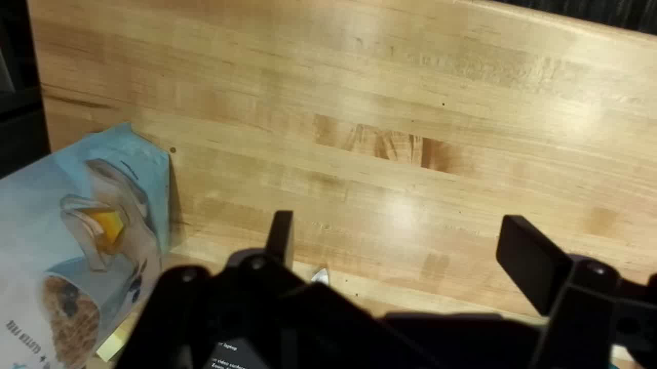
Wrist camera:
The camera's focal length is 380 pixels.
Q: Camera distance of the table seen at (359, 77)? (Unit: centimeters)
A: 29.2 centimeters
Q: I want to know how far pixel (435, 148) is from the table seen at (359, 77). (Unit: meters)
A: 0.086 meters
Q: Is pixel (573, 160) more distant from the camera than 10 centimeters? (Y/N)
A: Y
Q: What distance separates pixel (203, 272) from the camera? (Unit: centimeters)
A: 10.7 centimeters
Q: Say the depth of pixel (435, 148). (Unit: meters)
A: 0.311 meters
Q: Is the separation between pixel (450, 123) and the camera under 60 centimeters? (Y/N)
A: Y
